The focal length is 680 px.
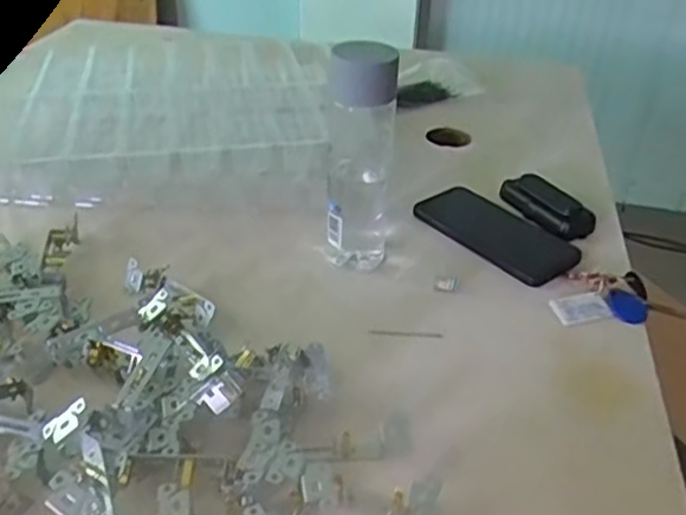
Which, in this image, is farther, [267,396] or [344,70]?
[344,70]

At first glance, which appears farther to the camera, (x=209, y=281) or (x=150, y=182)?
(x=150, y=182)

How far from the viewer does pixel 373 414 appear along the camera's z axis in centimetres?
51.7

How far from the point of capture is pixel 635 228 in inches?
97.44

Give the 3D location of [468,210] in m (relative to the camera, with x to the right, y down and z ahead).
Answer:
(0.140, -0.052, 0.758)

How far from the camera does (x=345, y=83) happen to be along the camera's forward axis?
535 mm

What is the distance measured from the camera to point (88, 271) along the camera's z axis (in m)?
0.626

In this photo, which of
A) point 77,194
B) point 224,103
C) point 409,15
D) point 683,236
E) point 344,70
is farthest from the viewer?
point 683,236

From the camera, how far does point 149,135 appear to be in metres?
0.755

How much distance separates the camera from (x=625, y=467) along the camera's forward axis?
45.9cm

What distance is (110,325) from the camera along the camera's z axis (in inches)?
20.75

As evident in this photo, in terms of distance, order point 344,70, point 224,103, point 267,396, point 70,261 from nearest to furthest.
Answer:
point 267,396 → point 344,70 → point 70,261 → point 224,103

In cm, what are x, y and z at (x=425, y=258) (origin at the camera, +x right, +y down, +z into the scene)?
(8.2, 0.1, 68.2)

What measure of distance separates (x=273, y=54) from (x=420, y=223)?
35.3cm

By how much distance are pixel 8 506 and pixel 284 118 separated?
1.729 feet

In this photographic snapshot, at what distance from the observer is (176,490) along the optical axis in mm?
412

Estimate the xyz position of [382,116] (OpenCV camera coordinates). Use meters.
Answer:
(0.033, -0.117, 0.564)

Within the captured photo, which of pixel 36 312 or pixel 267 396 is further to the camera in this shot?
pixel 36 312

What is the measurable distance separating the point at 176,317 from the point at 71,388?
95 millimetres

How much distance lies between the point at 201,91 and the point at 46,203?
0.846ft

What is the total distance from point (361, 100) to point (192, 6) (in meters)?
1.623

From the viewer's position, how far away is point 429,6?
70.24 inches

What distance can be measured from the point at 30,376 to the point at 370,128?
33.4 cm
